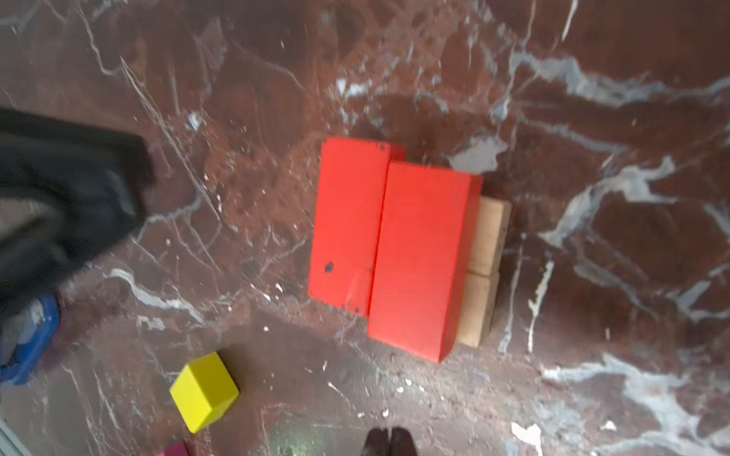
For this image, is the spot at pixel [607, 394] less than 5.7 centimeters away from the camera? No
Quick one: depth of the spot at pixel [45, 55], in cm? Approximately 33.1 centimeters
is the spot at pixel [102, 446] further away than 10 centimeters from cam Yes
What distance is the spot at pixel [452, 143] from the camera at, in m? Approximately 0.144 meters
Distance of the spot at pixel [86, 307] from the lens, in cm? Approximately 32.7 centimeters
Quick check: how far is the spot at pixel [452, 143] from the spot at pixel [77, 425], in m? Approximately 0.424 meters
